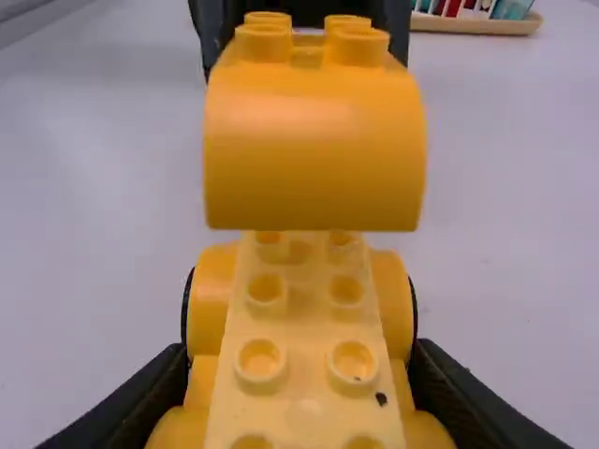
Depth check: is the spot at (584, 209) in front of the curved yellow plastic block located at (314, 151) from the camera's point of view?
No.
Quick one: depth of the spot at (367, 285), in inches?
Approximately 3.2 inches.
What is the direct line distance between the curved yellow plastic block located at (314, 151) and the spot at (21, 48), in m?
Approximately 0.380 metres.
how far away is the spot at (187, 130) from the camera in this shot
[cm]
Approximately 21.6 centimetres.
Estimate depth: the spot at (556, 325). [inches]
Approximately 4.9 inches.
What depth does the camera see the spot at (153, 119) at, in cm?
Approximately 22.5 centimetres.
